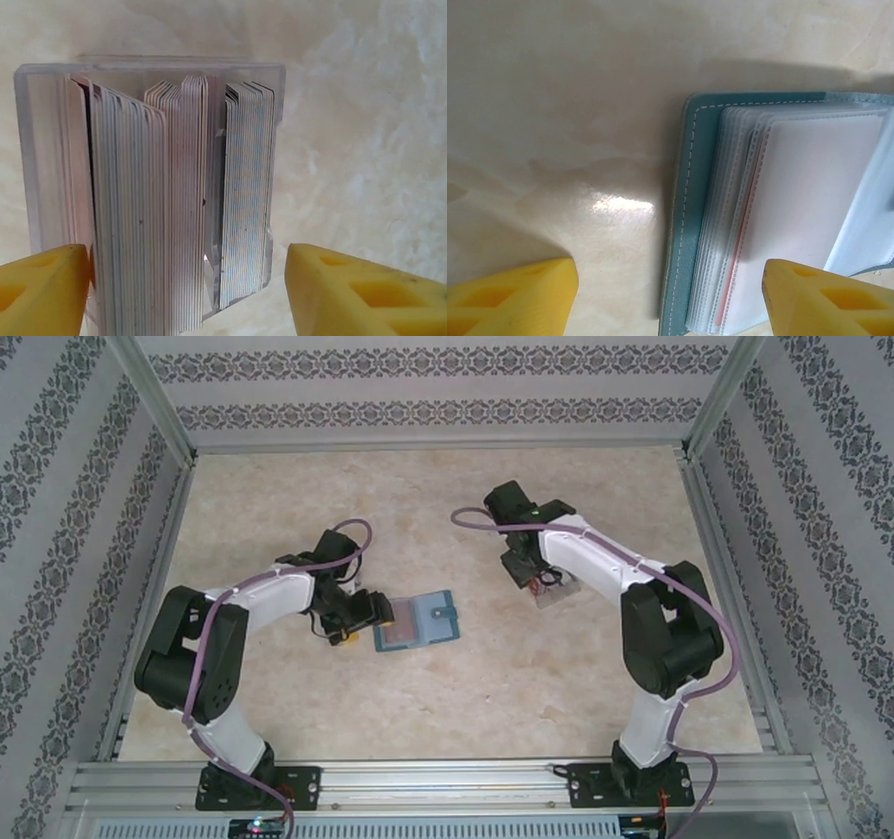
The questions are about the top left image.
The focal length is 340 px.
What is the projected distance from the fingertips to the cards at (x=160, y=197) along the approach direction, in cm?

About 1.0 cm.

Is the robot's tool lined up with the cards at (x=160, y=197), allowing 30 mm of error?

Yes.

